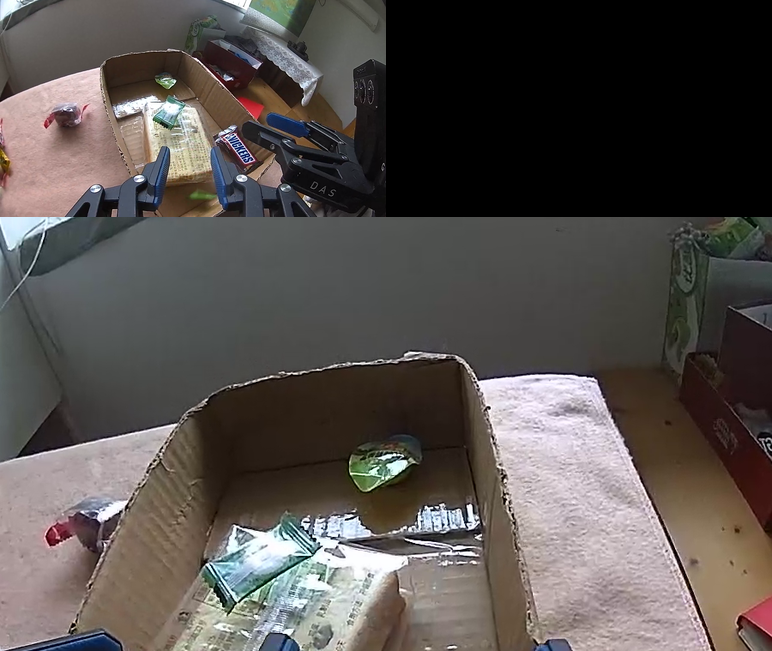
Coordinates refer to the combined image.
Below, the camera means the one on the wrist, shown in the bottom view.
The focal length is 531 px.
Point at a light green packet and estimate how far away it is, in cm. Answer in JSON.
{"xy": [382, 460], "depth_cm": 28.2}
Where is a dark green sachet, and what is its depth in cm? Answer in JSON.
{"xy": [259, 560], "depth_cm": 20.5}
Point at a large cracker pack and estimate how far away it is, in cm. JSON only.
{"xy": [341, 649], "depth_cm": 18.8}
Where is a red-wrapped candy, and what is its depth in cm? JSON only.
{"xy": [87, 520], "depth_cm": 28.0}
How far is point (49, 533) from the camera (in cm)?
28.6
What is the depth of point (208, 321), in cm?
76.3
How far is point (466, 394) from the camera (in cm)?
28.3
